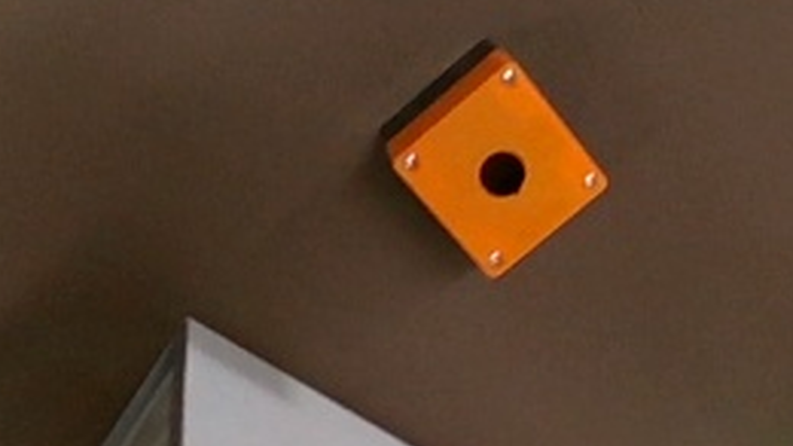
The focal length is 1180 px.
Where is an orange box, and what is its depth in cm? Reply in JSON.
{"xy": [489, 154], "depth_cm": 55.1}
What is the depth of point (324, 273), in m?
0.628
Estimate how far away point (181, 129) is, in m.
0.583
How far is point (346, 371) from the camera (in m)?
0.656
